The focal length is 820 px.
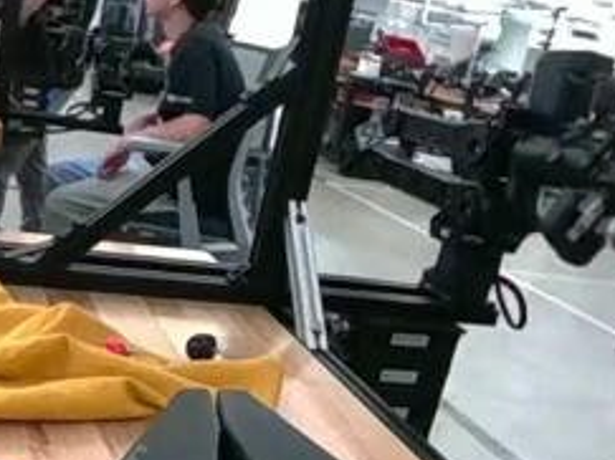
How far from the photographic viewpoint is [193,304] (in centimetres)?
81.2

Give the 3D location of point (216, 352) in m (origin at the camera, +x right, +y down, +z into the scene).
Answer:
(-0.076, 0.101, 0.669)

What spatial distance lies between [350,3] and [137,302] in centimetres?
34.1

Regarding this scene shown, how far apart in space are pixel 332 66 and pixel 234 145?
11.7 cm

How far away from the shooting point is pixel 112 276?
78.7 centimetres

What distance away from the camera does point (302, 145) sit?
2.671ft

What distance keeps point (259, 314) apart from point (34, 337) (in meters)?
0.32

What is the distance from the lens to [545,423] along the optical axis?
3301 millimetres

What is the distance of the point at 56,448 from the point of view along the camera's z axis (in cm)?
46.9

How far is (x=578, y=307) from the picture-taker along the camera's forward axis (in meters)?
5.24

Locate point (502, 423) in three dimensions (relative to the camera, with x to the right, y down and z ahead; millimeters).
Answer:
(703, 723, 3181)

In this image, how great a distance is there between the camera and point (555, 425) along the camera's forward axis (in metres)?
3.30

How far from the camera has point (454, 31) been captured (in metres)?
5.14

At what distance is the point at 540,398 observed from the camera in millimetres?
3585

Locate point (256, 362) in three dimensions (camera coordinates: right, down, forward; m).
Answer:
(-0.040, 0.099, 0.612)
